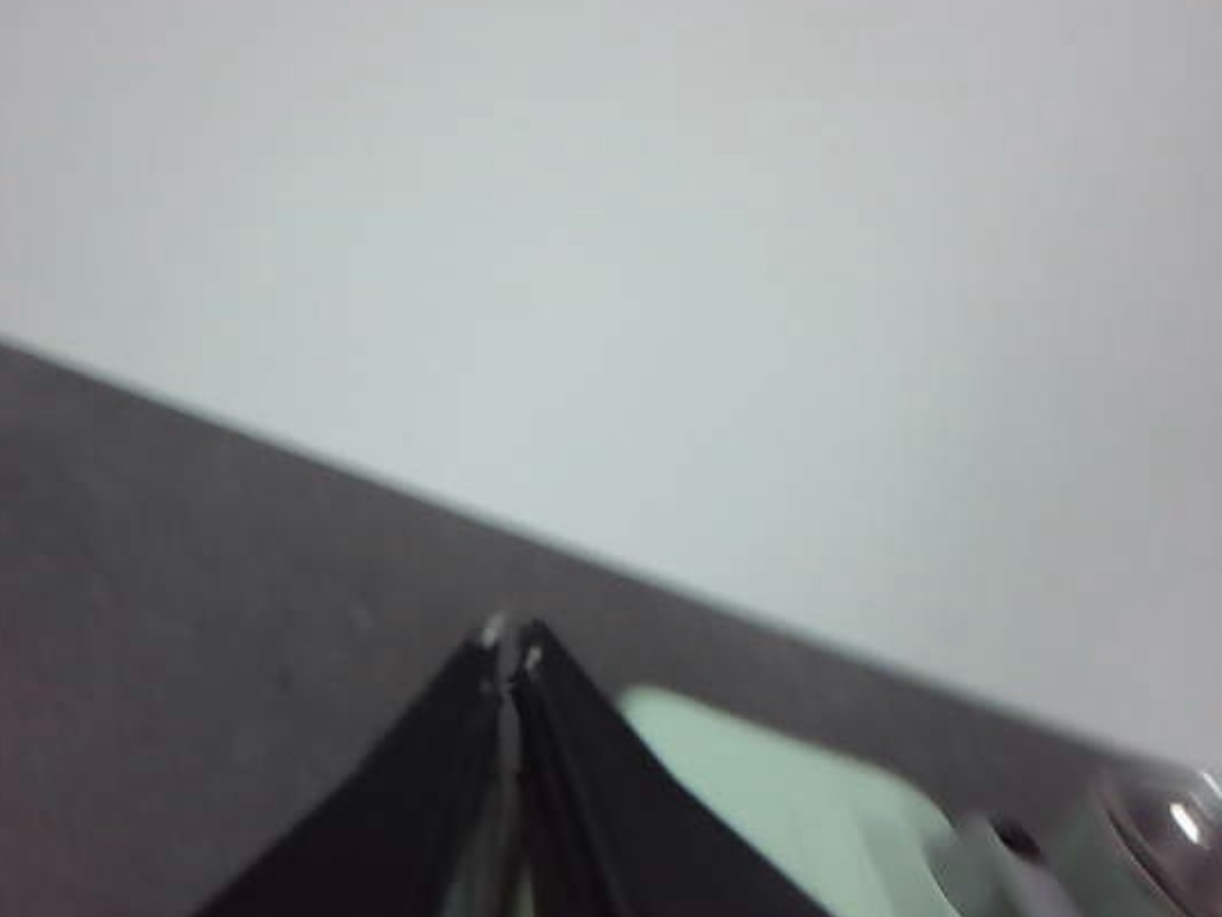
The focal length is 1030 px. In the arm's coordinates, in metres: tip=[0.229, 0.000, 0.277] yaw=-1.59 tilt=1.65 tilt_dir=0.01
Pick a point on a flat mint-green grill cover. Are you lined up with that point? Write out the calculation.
Flat mint-green grill cover: at (768, 822)
Spot straight below the gripper: below the image
Gap right in the image ≈ 0.169 m
Gap up in the image ≈ 0.242 m
Image right, in the arm's axes = (cos(yaw), sin(yaw)) = (cos(-1.59), sin(-1.59)) = (-0.019, -1.000)
Image up, in the arm's axes = (-sin(yaw), cos(yaw)) = (1.000, -0.019)
Move = gap right × image right + gap up × image up = 0.169 × (-0.019, -1.000) + 0.242 × (1.000, -0.019) = (0.239, -0.174) m
Goal = tip + move = (0.229, 0.000) + (0.239, -0.174) = (0.468, -0.174) m
Distance to move = √(0.239² + (-0.174)²) = 0.296 m
Lined up (within 0.02 m)? 0.296 ≥ 0.02, so no
